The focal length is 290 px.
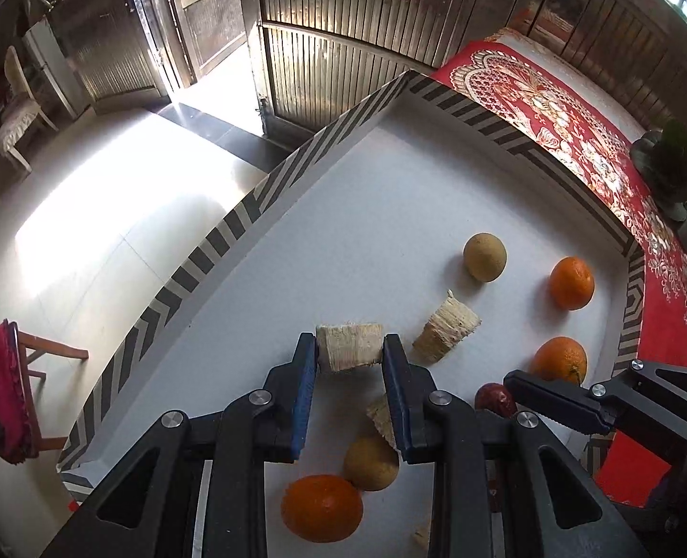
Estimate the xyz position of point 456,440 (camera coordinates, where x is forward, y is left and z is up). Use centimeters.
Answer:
(6.2, -2.8, -4.1)

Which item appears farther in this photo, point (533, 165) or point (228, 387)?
point (533, 165)

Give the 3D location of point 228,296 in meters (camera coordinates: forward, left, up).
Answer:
(0.140, 0.058, -0.009)

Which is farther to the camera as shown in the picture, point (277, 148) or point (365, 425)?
point (277, 148)

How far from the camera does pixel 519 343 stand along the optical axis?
0.140 meters

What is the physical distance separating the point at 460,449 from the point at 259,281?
0.385 ft

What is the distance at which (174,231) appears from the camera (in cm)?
102.6

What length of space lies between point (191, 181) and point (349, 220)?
4.035ft

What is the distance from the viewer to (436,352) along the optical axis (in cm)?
11.6

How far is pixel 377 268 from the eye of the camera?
0.150 meters

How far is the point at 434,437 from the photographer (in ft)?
0.223

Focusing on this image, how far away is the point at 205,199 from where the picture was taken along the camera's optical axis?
42.63 inches

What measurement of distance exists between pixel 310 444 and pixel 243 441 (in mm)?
68

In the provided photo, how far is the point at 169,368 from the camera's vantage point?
125 millimetres

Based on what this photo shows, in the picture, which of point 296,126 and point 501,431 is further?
point 296,126

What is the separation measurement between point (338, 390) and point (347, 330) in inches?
1.43

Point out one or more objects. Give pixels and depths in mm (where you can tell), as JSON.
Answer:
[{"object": "date", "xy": [494, 398], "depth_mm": 114}, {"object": "red stool", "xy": [4, 391]}, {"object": "dark ornament", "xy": [670, 172]}, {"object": "white tray", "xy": [351, 210], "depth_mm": 160}]

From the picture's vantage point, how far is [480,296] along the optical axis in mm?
148
